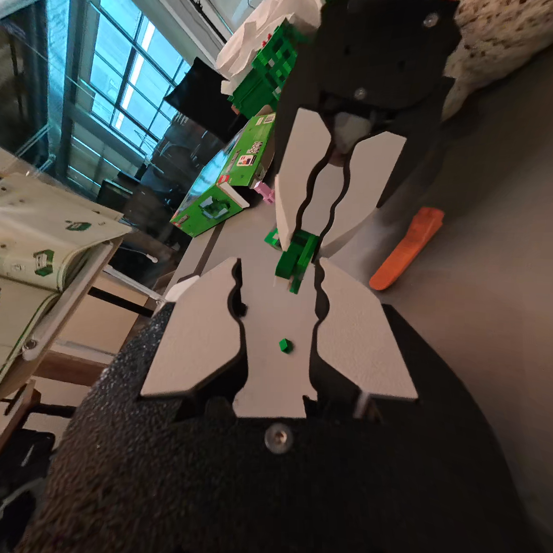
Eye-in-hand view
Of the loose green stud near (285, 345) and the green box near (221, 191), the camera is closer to the loose green stud.
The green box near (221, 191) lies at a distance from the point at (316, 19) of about 38.7 cm.
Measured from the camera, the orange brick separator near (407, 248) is 17.5 cm away.
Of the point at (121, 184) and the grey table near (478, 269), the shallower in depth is the grey table near (478, 269).
